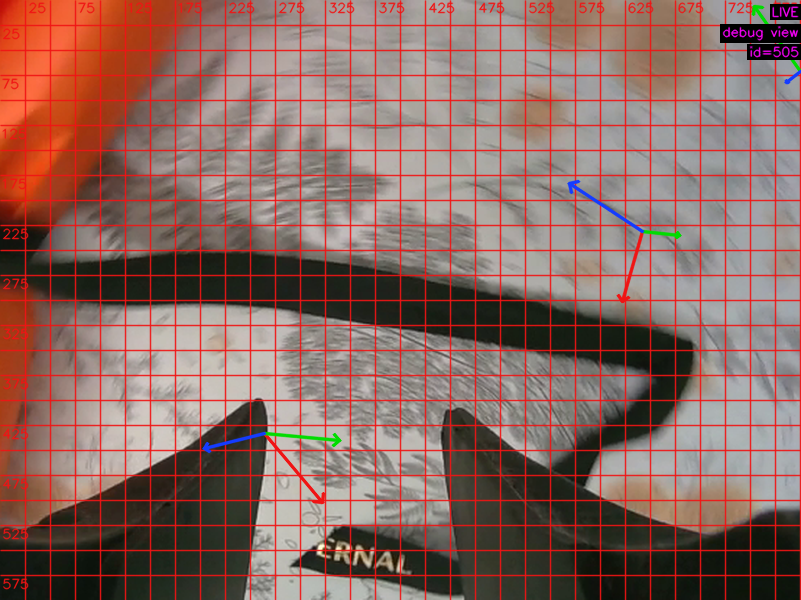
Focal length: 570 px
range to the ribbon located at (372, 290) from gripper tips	4.0 in
